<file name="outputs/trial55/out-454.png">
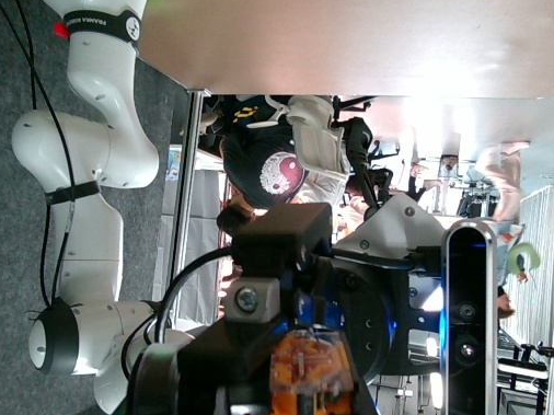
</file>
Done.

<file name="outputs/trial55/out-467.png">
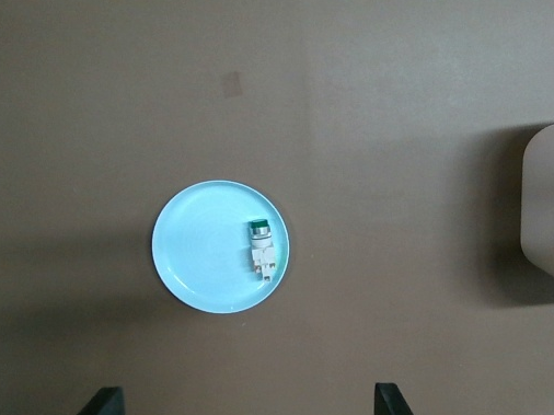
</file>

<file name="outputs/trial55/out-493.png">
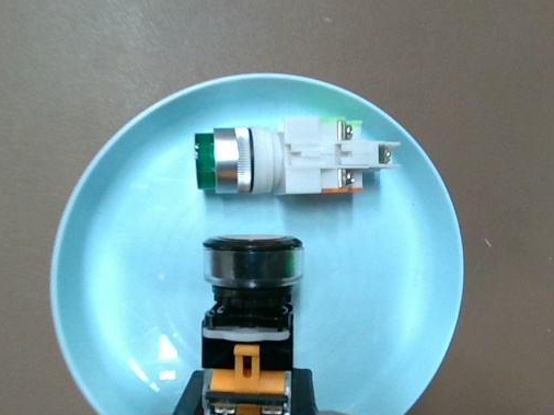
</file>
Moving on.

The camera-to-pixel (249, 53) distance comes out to 7.8 in.
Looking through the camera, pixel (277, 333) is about 5.3 in away.
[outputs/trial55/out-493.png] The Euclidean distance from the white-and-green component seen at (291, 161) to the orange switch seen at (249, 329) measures 2.7 in.
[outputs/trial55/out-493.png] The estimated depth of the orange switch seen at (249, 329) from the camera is 5.4 in.
